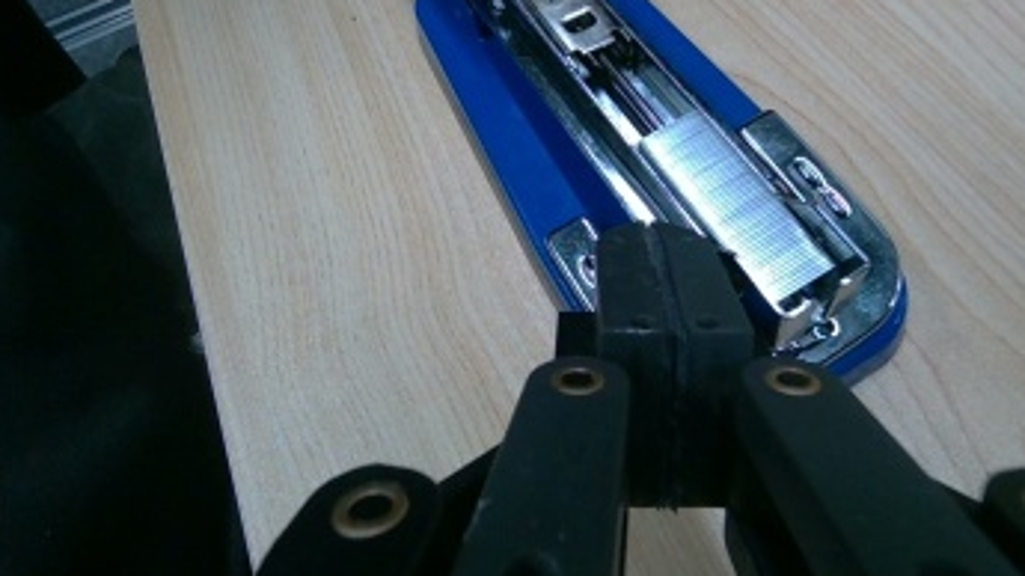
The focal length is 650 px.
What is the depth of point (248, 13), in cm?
18.4
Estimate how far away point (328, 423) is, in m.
0.126
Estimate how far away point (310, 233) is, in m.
0.148
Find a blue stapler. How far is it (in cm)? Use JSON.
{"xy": [622, 135], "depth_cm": 12.0}
